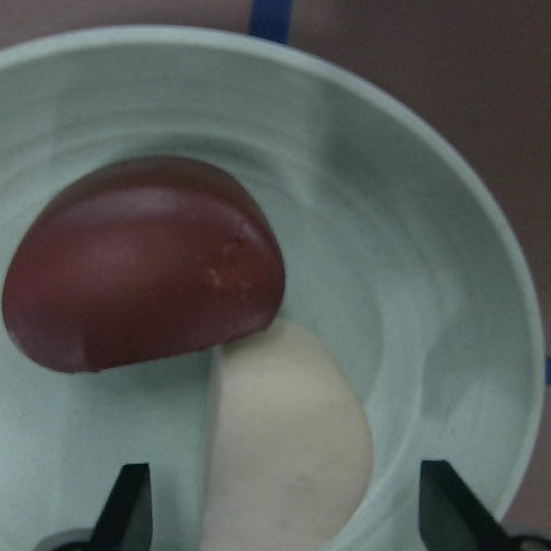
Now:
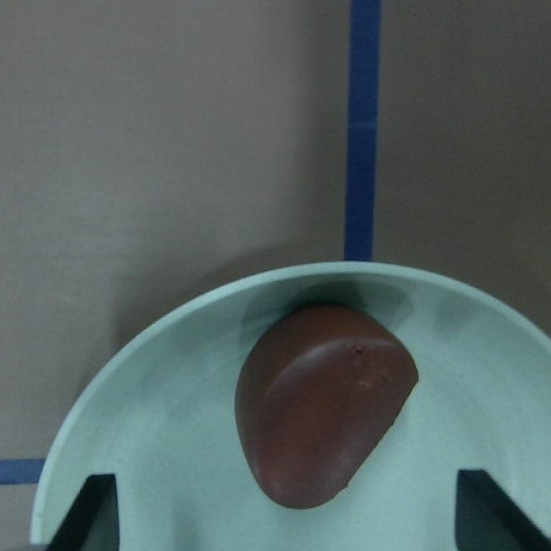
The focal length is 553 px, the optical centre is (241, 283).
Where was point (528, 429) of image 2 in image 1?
[448, 328]
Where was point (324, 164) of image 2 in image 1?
out of view
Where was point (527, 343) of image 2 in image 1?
[463, 203]
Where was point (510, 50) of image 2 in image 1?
out of view
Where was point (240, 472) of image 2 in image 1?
hidden
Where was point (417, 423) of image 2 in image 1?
[311, 304]
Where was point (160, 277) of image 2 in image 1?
out of view
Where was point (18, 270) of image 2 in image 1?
out of view
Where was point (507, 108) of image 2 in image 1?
out of view
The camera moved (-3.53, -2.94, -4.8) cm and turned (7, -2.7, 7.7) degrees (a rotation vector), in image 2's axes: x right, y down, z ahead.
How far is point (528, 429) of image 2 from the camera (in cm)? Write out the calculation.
Same point in image 1: (448, 328)
Lens distortion: small
With the camera's turn undone = (448, 328) rotated by (-7, 2.7, -7.7) degrees = (490, 367)
Shift in y = 367 − 429 = -62 px
Pixels from centre = 367 − 283 = 84 px
Depth = (focal length × move down − pixels from centre × move ahead) / shift = (553 × (-2.94) − 84 × (-4.8)) / (-62) = (-1625.82 − (-403.2)) / (-62) = -1222.62 / (-62) = 19.7 cm
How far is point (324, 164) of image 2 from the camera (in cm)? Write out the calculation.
Same point in image 1: out of view, so can't triangulate
Depth ≈ 18.4 cm
